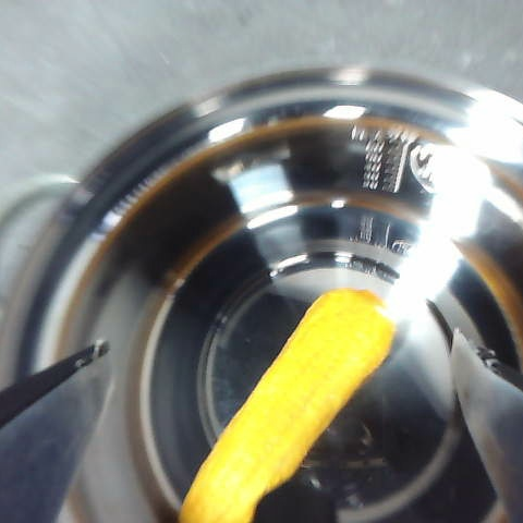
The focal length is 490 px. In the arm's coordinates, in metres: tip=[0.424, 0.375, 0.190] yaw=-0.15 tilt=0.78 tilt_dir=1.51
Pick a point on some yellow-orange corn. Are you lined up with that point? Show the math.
Yellow-orange corn: at (299, 409)
Spot straight below the gripper: (300, 396)
Error right in the picture ≈ 0.000 m
Error up in the picture ≈ -0.005 m
Picture right, in the arm's axes = (cos(yaw), sin(yaw)) = (cos(-0.15), sin(-0.15)) = (0.989, -0.149)
Picture up, in the arm's axes = (-sin(yaw), cos(yaw)) = (0.149, 0.989)
Move = error right * picture right + error up * picture up = 0.000 * (0.989, -0.149) + (-0.005) * (0.149, 0.989) = (-0.001, -0.005) m
New position = tip + move = (0.424, 0.375) + (-0.001, -0.005) = (0.423, 0.370) m
Distance to move = sqrt((-0.001)^2 + (-0.005)^2) = 0.005 m
Lined up (within 0.02 m)? 0.005 < 0.02, so yes
